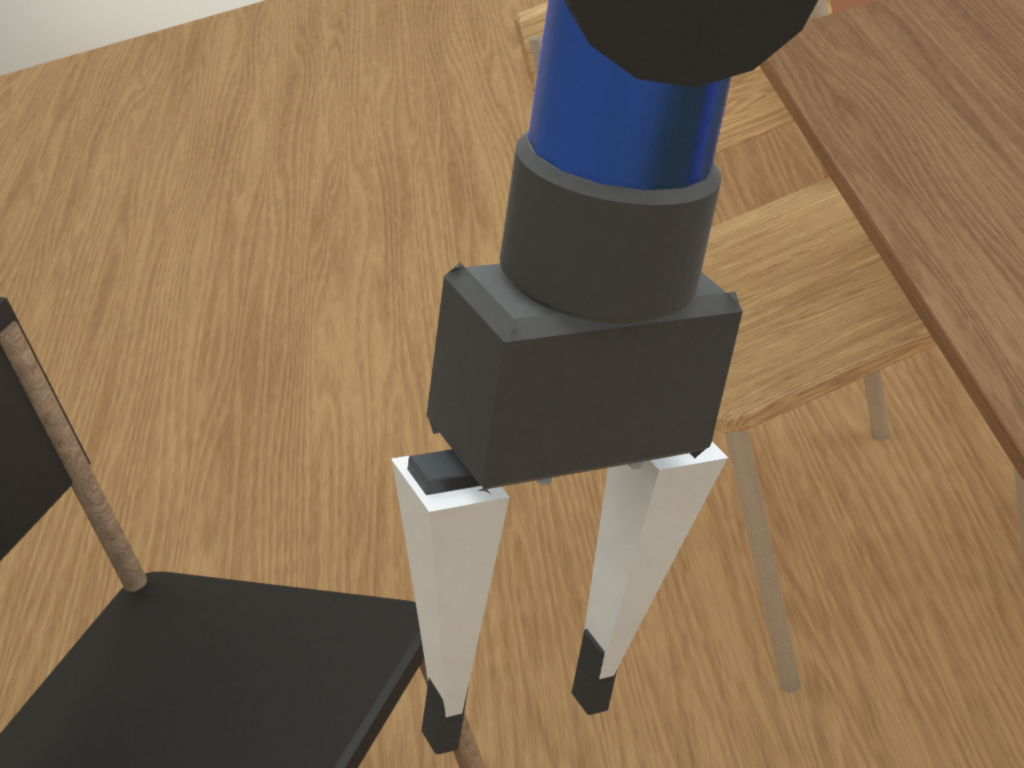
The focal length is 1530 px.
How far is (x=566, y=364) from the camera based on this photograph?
0.455m

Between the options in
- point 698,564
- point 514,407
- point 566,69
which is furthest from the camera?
point 698,564

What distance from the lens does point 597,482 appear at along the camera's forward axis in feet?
8.146

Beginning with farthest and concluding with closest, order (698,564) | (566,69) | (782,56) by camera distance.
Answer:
(698,564)
(782,56)
(566,69)

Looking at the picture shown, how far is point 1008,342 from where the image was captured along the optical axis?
3.968 feet

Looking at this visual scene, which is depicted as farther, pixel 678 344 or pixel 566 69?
pixel 678 344

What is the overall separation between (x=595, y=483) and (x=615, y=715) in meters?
0.514

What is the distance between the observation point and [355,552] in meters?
2.492

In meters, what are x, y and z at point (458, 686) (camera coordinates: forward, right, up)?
(0.527, -0.018, -0.104)

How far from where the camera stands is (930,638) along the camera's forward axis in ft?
6.643

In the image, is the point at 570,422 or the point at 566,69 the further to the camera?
the point at 570,422

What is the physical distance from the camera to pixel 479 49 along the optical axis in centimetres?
421.7

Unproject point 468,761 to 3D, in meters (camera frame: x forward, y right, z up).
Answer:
(1.707, -0.049, -0.422)

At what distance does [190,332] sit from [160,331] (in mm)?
83

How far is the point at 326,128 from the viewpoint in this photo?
4.025m

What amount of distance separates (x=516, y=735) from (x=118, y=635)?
0.605m

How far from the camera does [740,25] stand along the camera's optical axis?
1.294 feet

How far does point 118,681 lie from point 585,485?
1012 millimetres

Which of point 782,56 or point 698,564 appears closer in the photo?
point 782,56

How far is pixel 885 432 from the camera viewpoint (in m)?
2.381

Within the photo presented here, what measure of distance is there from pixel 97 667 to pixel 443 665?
1.252m

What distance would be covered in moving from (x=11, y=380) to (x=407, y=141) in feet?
7.597

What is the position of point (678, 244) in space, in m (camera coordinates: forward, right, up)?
(0.439, 0.048, 0.040)
